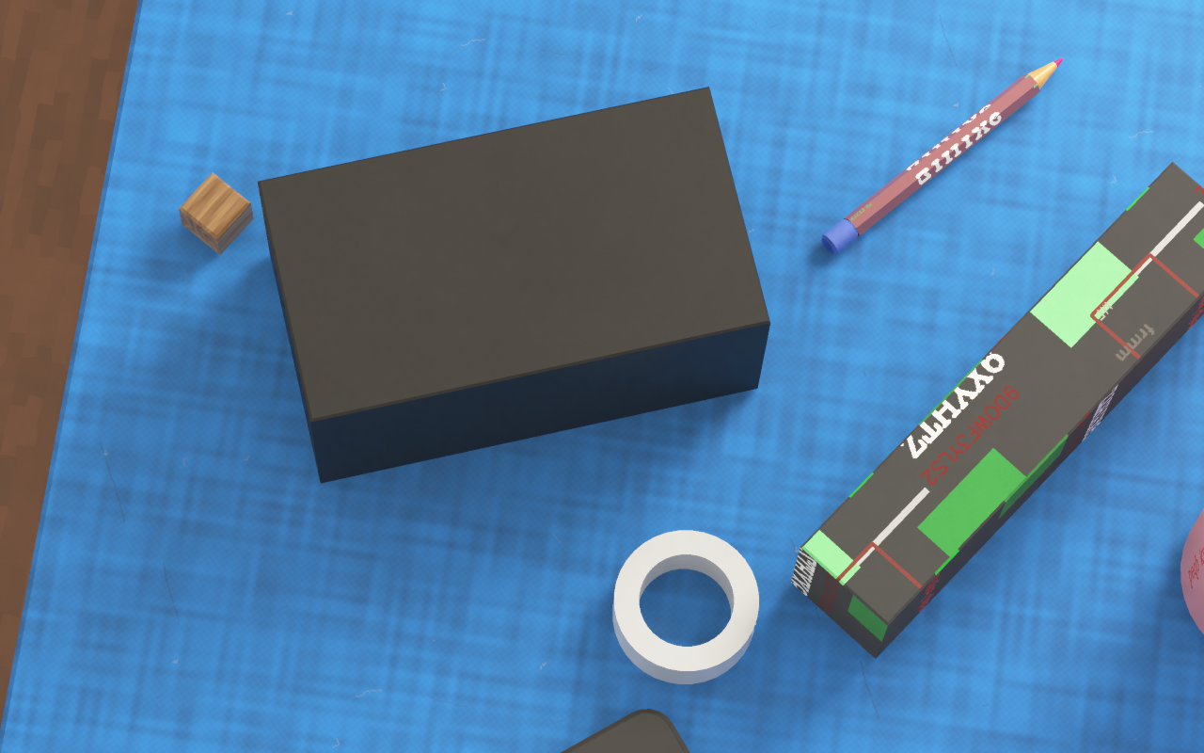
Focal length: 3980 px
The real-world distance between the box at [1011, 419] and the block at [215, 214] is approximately 0.28 metres.
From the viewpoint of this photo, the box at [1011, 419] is 1.33 metres away.
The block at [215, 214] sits 1.37 metres from the camera.
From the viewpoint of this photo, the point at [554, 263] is 1.31 metres away.
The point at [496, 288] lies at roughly 1.31 metres from the camera.
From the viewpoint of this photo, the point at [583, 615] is 1.35 metres away.
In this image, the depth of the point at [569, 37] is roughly 1.42 metres.
